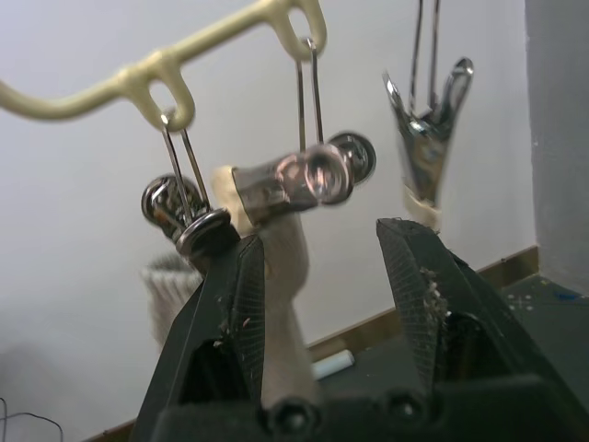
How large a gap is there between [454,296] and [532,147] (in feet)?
3.104

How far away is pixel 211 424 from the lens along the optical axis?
5.8 centimetres

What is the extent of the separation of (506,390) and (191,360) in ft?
0.168

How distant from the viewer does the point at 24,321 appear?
81.2 cm

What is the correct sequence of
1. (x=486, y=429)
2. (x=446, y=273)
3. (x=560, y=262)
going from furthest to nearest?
1. (x=560, y=262)
2. (x=446, y=273)
3. (x=486, y=429)

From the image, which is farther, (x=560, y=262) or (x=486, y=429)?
(x=560, y=262)

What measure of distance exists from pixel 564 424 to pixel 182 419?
0.056m

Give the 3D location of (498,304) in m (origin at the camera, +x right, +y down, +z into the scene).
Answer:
(0.039, 0.016, 0.070)

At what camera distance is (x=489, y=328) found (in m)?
0.064

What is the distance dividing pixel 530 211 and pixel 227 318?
3.459 feet

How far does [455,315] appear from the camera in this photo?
6.4cm

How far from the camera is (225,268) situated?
0.266ft

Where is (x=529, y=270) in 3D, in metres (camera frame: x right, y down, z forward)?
(0.614, 0.127, 0.941)

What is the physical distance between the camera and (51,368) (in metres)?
0.866

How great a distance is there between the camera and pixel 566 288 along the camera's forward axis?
2.914 ft

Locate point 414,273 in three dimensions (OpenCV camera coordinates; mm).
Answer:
(25, 11, 75)

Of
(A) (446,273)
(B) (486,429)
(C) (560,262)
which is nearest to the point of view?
(B) (486,429)

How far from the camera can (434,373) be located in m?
0.069

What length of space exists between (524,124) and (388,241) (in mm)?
906

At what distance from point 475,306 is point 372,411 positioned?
28mm

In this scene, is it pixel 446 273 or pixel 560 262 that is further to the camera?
pixel 560 262

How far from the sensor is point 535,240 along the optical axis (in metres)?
0.947

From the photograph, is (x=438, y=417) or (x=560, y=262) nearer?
(x=438, y=417)
